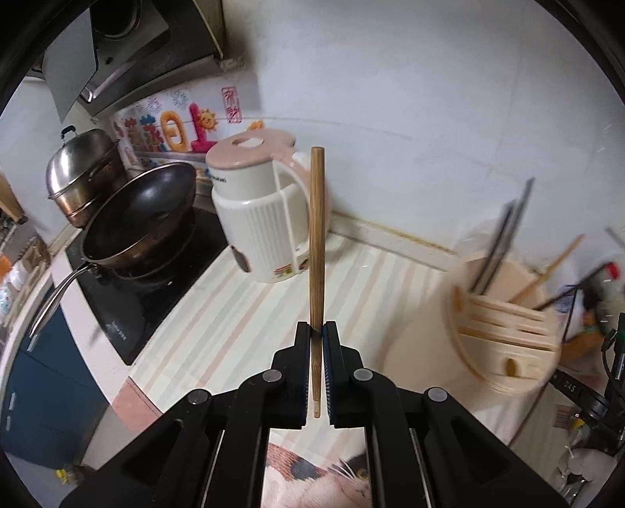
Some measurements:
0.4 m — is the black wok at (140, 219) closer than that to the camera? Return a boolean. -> False
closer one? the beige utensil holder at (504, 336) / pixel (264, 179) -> The beige utensil holder at (504, 336).
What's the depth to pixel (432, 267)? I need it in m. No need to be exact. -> 0.44 m.
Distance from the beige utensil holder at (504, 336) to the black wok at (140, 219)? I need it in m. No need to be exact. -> 0.72 m.
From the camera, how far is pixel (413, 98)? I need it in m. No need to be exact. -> 0.26 m.
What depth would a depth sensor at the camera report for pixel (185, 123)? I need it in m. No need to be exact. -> 0.49 m.
